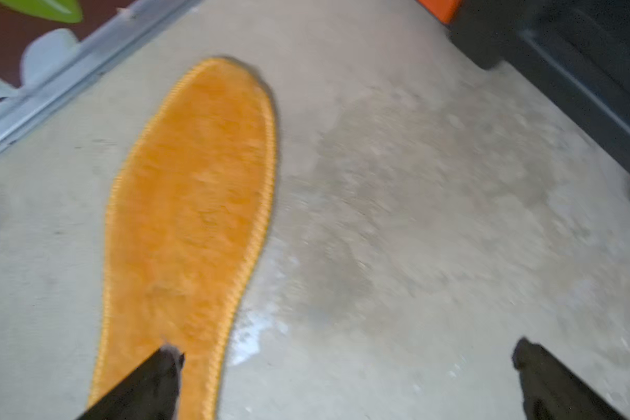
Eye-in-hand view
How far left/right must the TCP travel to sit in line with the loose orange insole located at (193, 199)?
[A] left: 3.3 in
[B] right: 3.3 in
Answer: A
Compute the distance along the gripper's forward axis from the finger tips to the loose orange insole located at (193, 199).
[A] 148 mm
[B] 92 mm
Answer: B
